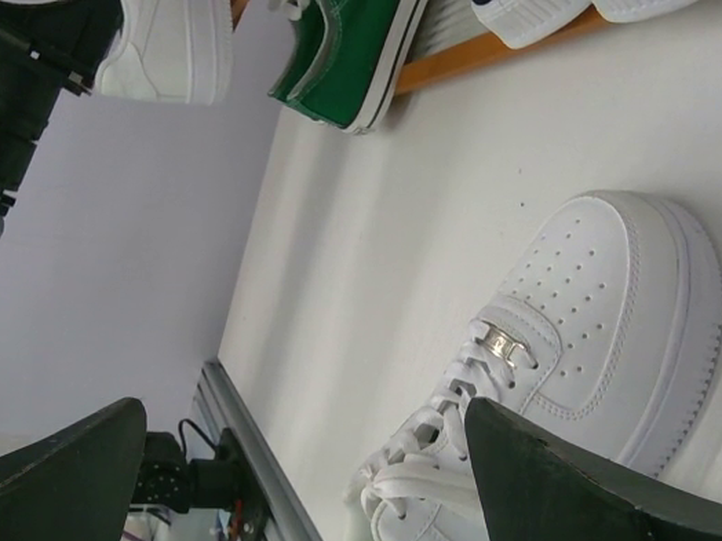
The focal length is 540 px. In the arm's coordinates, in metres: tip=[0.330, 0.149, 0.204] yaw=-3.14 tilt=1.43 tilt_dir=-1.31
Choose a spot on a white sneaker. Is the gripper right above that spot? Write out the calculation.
White sneaker: pixel (595, 343)
Where the gripper would land: (685, 464)
Error right in the image ≈ 0.002 m
Error up in the image ≈ 0.047 m
Image right, in the arm's axes = (cos(yaw), sin(yaw)) = (cos(-3.14), sin(-3.14)) = (-1.000, -0.002)
Image up, in the arm's axes = (-sin(yaw), cos(yaw)) = (0.002, -1.000)
Move = error right · image right + error up · image up = 0.002 · (-1.000, -0.002) + 0.047 · (0.002, -1.000) = (-0.002, -0.047) m
Goal = tip + move = (0.330, 0.149) + (-0.002, -0.047) = (0.328, 0.102) m
Length of the move = √((-0.002)² + (-0.047)²) = 0.047 m
Lined up (within 0.02 m)? 0.047 ≥ 0.02, so no
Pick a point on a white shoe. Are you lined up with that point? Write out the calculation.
White shoe: pixel (172, 51)
Where the gripper would land: (685, 464)
Error right in the image ≈ -0.205 m
Error up in the image ≈ 0.349 m
Image right, in the arm's axes = (cos(yaw), sin(yaw)) = (cos(-3.14), sin(-3.14)) = (-1.000, -0.002)
Image up, in the arm's axes = (-sin(yaw), cos(yaw)) = (0.002, -1.000)
Move = error right · image right + error up · image up = -0.205 · (-1.000, -0.002) + 0.349 · (0.002, -1.000) = (0.206, -0.349) m
Goal = tip + move = (0.330, 0.149) + (0.206, -0.349) = (0.536, -0.200) m
Length of the move = √(0.206² + (-0.349)²) = 0.405 m
Lined up (within 0.02 m)? 0.405 ≥ 0.02, so no
